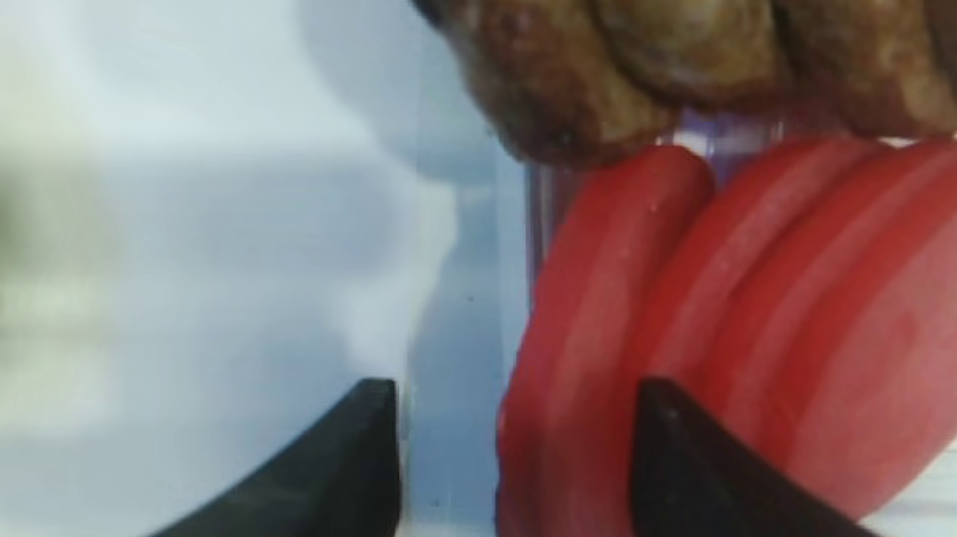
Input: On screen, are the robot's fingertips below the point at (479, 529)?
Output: No.
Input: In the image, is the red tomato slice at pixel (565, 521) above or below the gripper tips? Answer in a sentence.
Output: In the image, the red tomato slice at pixel (565, 521) is below the gripper tips.
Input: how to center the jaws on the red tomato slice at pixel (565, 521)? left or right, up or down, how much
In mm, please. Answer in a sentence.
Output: I'd say 8 mm right and 10 mm down.
